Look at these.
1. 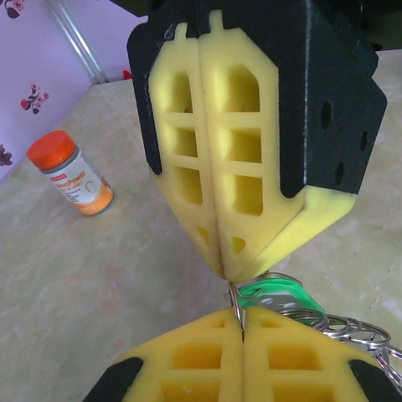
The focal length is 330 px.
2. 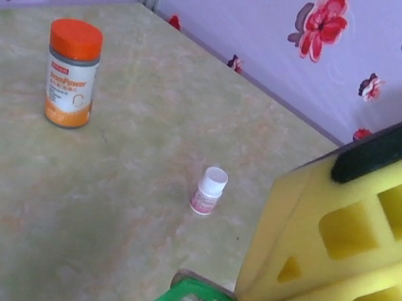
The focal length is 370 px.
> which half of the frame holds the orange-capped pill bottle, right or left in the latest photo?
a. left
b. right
a. left
